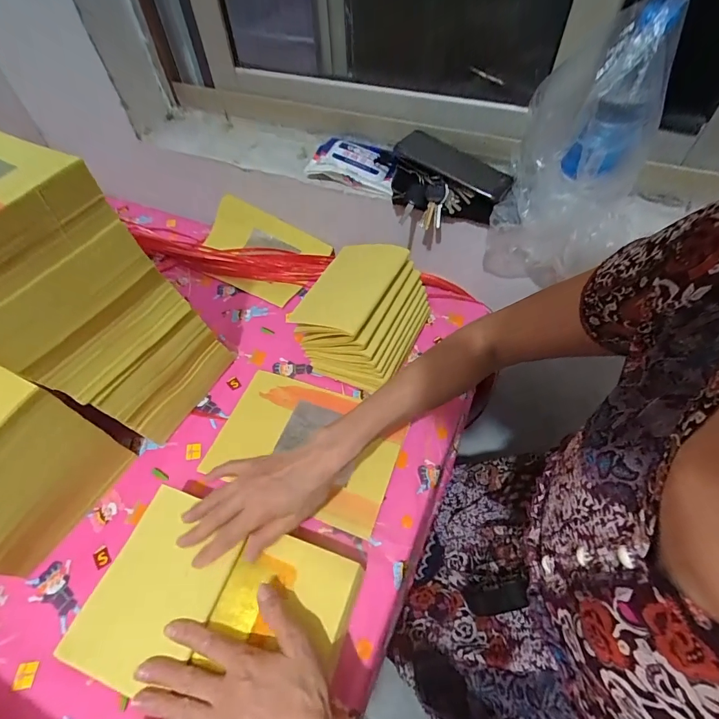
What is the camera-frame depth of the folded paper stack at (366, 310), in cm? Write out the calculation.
Edges: (409, 251), (314, 370)
Physical size across the line of sight ≈ 21.9 cm
Size in the image = √((409 − 314)² + (370 − 251)²) = 152 px
Focal length ≈ 390 px
Distance from the camera = focal length × physical size / size in the image = 390 × 21.9 / 152 = 56.2 cm
